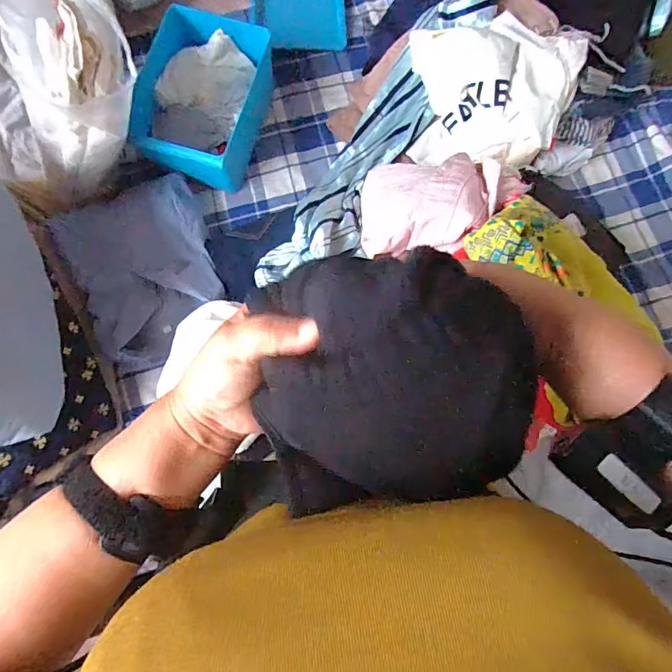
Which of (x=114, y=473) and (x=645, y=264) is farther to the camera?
(x=645, y=264)

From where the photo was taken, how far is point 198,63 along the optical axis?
78.5 centimetres

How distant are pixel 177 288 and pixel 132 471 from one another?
52.9 cm

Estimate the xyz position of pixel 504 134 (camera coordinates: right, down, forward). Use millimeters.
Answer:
(295, -353, 759)

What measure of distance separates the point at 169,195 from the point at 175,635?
74.5 centimetres

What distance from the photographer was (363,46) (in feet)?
2.969

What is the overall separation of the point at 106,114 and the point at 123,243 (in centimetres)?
21.4

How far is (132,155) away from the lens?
0.772 m

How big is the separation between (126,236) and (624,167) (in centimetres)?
96.1

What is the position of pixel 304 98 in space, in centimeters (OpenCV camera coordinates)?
(-6.4, -48.1, 88.2)

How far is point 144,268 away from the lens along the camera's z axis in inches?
29.34

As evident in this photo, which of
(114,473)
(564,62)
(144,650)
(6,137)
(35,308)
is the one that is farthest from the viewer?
(6,137)

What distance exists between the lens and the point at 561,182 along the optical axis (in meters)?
0.857

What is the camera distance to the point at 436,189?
0.686 m

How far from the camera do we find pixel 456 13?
795 mm

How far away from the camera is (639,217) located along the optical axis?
0.841 metres

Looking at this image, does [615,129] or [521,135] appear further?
[615,129]

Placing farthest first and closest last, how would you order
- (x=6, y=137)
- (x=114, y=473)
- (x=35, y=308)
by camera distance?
(x=6, y=137) > (x=35, y=308) > (x=114, y=473)

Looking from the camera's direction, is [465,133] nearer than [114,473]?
No

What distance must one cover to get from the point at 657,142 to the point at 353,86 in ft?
2.034

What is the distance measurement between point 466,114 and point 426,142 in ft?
0.271

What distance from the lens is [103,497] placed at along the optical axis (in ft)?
0.843

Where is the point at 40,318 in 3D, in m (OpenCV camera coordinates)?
(-0.402, -0.024, 0.604)
